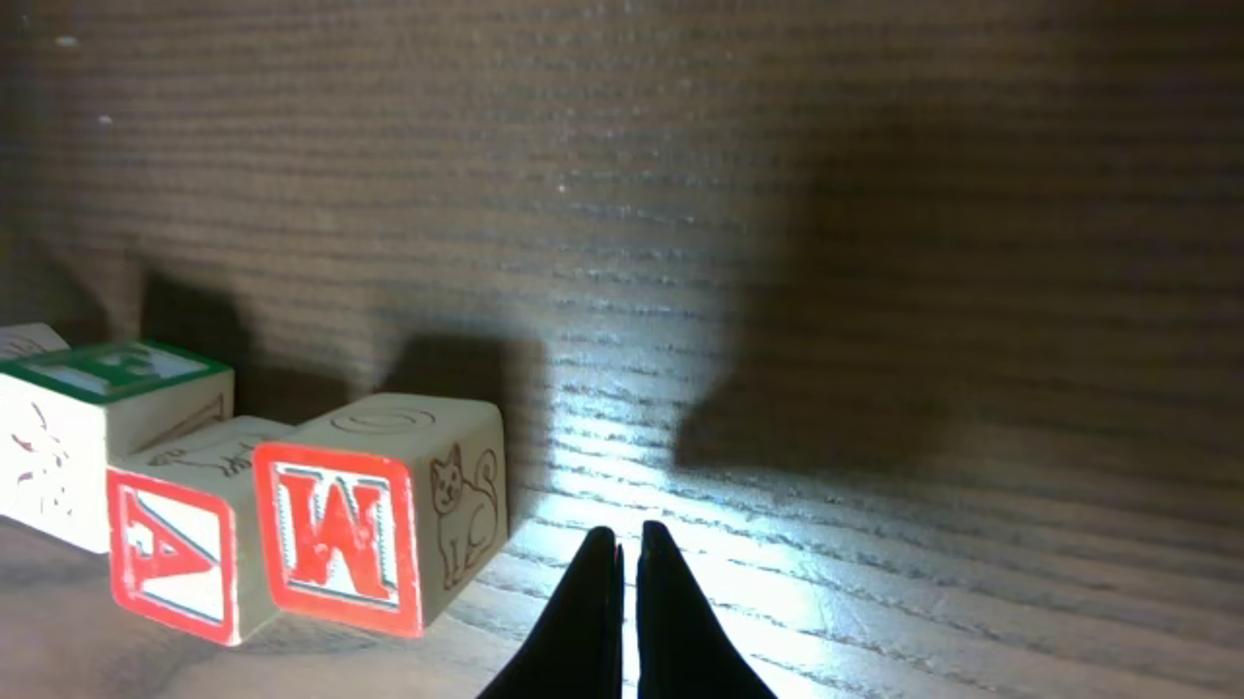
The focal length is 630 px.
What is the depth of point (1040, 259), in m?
0.089
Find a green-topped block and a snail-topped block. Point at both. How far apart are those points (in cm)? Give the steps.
Green-topped block: pixel (102, 399), depth ≈ 11.4 cm
Snail-topped block: pixel (381, 482), depth ≈ 9.4 cm
Gap across the image ≈ 6.0 cm
Depth gap = 11.4 − 9.4 = 2.0 cm
Total distance = √(gap across the image² + depth gap²) = √(6.0² + 2.0²) = 6.3 cm
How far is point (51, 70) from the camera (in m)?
0.136
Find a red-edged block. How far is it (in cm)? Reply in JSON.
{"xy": [335, 501], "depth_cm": 9.7}
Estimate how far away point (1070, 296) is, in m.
0.089
